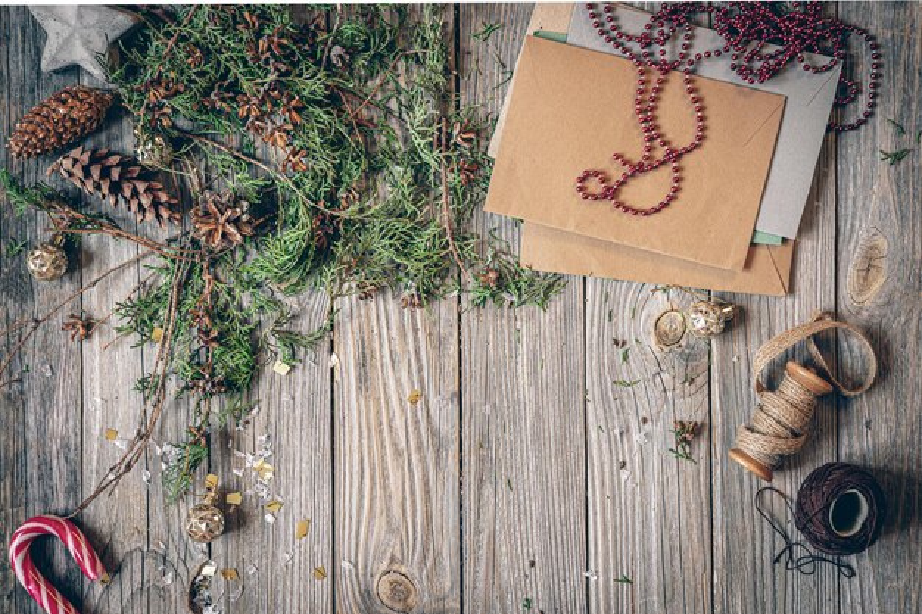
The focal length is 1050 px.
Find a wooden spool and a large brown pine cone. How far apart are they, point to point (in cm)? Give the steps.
Wooden spool: pixel (804, 382), depth ~ 63.7 cm
Large brown pine cone: pixel (118, 183), depth ~ 65.6 cm
Gap across the image ~ 44.2 cm
Depth gap = 65.6 - 63.7 = 1.9 cm
Straight-line distance = sqrt(gap across the image**2 + depth gap**2) = sqrt(44.2**2 + 1.9**2) = 44.2 cm
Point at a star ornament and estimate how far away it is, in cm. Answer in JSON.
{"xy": [80, 36], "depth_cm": 65.0}
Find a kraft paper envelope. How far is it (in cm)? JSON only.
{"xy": [600, 125], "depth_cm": 65.0}
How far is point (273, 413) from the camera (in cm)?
68.0
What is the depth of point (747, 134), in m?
0.648
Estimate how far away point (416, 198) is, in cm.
66.8
